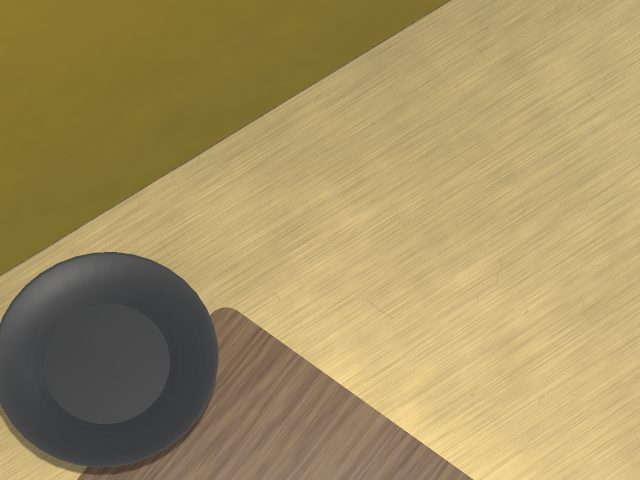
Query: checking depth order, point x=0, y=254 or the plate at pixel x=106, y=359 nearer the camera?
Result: Pretty sure it's the plate at pixel x=106, y=359.
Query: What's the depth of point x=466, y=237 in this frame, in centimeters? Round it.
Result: Roughly 164 cm.
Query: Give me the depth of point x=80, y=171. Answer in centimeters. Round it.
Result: Depth: 210 cm.
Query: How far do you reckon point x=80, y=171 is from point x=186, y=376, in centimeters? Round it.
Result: Best guess: 55 cm.
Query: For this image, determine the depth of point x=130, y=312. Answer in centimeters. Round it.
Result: Roughly 161 cm.
